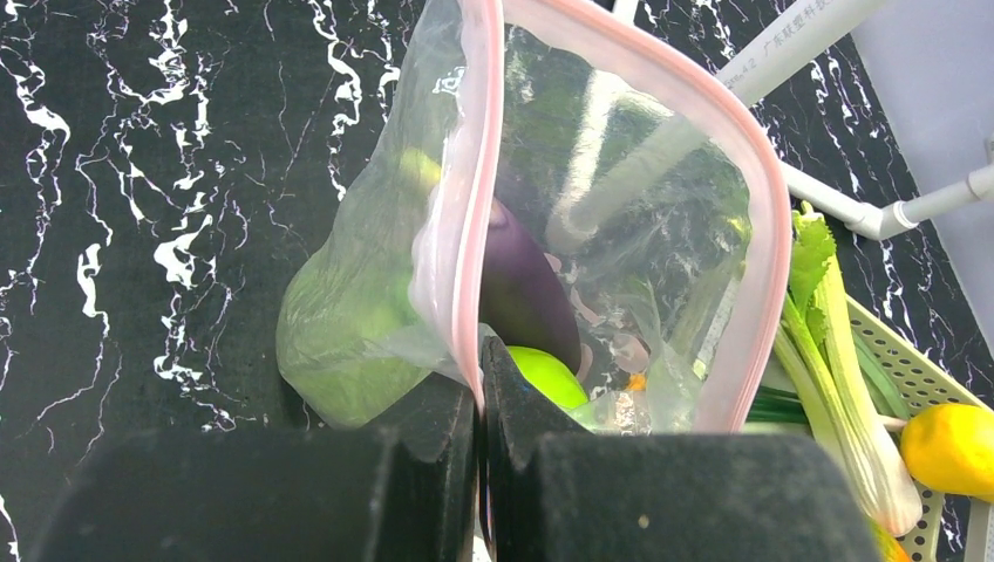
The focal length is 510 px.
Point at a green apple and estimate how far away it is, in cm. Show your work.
Position in the image: (545, 375)
Edge pixels: (520, 346), (579, 406)
Size in pixels = √((579 − 520)² + (406 − 346)²) = 84 px
True size ≈ 3.6 cm
Depth = focal length × true size / size in pixels = 510 × 3.6 / 84 = 21.9 cm
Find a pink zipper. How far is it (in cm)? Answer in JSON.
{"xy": [469, 176], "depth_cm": 10.2}
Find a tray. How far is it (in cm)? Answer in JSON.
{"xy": [926, 375], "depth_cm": 44.4}
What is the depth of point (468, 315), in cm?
10.0
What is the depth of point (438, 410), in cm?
8.9
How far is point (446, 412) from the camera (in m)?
0.09
